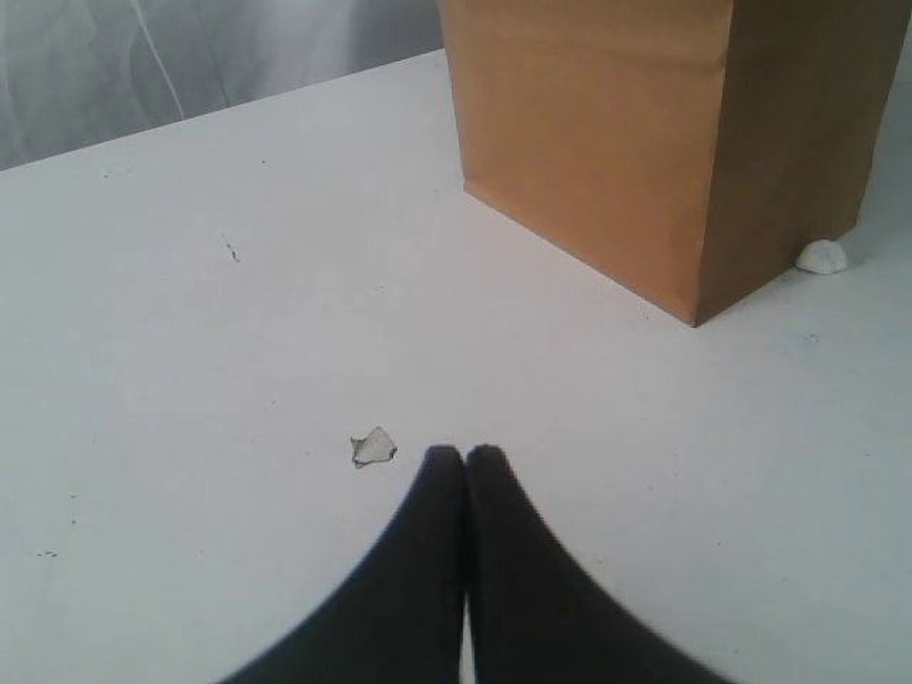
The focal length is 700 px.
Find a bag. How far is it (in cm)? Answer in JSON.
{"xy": [681, 141], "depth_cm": 30.9}
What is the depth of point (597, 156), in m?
0.358
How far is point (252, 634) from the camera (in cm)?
25.8
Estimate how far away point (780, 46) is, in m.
0.282
